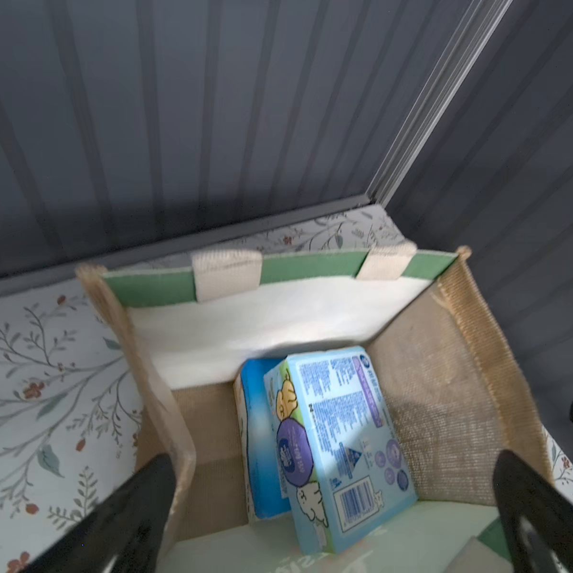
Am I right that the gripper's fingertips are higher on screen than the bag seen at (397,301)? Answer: No.
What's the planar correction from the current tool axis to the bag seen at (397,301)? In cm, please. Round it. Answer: Move 6 cm right and 5 cm down.
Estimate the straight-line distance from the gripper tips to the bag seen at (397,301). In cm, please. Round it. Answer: Close to 20 cm.
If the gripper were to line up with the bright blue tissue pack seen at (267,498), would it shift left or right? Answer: Looks like left.
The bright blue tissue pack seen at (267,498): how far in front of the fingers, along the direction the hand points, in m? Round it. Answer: About 0.11 m.
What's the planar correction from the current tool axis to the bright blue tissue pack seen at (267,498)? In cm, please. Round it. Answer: It's 6 cm left and 19 cm down.
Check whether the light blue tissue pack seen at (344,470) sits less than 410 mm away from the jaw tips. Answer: Yes.
